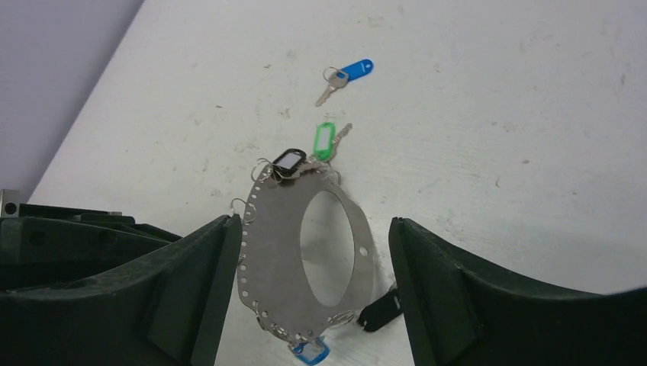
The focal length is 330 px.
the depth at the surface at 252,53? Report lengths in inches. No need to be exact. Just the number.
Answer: 20
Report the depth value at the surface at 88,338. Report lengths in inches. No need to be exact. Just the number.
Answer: 2
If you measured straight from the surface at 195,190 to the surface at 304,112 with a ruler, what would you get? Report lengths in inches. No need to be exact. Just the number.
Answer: 7
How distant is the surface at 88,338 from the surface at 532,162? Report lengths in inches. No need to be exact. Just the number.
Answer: 12
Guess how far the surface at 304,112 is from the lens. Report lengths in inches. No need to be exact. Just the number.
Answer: 16
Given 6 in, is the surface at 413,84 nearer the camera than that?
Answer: No.
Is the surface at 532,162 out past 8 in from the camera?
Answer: Yes.
